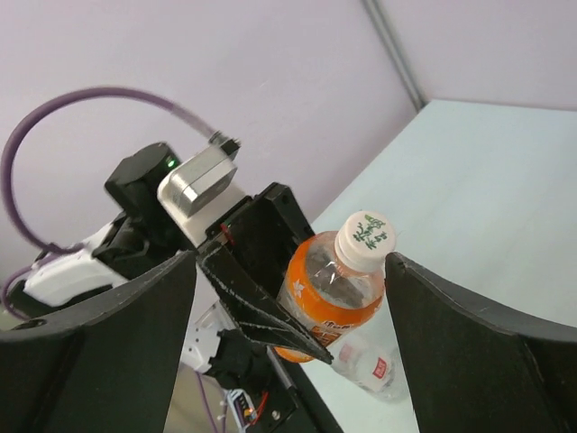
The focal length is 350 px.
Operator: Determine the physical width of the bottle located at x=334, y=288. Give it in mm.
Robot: 63 millimetres
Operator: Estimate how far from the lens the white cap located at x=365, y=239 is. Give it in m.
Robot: 0.194 metres
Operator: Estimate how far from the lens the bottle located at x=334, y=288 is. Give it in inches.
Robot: 8.6 inches
